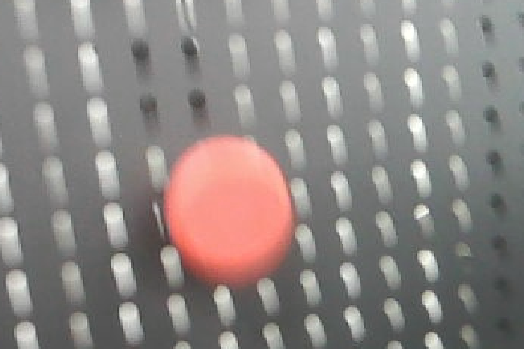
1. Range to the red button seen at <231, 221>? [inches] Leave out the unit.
8.7
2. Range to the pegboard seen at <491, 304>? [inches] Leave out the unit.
11.2
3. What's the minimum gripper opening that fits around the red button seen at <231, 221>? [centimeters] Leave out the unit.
3.7
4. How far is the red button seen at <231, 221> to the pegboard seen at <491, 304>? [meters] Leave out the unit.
0.121
